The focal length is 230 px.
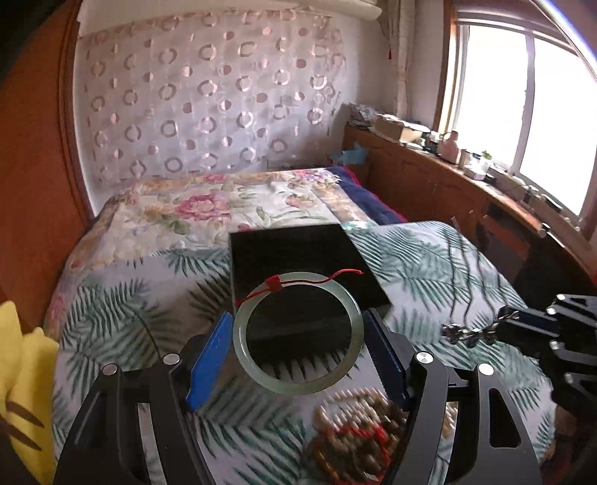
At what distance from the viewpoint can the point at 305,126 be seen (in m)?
1.827

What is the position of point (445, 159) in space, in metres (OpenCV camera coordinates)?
(1.064, -0.686, 1.308)

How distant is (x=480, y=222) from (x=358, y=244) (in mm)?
1166

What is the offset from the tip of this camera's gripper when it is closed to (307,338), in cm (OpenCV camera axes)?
(0.7, 2.8, 3.3)

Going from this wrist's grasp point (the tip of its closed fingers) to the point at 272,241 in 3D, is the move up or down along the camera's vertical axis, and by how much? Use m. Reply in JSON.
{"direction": "up", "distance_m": 0.048}

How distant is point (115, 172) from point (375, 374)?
7.243 ft

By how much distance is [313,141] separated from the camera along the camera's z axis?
1933mm

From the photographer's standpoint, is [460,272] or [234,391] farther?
[460,272]

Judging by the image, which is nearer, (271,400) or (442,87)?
(271,400)

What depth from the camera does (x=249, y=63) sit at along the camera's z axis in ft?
4.357

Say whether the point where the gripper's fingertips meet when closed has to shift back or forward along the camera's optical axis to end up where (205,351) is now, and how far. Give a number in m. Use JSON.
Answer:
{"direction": "back", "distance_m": 0.051}

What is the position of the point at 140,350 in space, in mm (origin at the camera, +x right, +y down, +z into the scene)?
(-156, 95, 173)

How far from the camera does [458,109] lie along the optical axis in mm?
1300

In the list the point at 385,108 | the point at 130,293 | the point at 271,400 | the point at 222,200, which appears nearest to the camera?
the point at 271,400

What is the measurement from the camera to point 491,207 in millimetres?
902

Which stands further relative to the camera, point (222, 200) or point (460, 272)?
point (222, 200)

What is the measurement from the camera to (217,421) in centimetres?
13.9

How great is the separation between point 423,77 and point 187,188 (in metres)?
2.077

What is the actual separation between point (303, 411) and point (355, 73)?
7.882ft

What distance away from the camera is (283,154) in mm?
1940

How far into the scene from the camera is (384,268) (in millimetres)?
297

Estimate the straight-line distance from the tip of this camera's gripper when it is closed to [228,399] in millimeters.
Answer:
107

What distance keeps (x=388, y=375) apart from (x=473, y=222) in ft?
4.584

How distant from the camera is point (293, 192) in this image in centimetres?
113.1

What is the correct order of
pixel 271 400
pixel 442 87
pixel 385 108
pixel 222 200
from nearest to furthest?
pixel 271 400, pixel 222 200, pixel 442 87, pixel 385 108

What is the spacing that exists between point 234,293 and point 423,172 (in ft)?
5.100

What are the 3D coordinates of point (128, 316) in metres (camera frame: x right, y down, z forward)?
(-0.190, 0.070, 0.199)
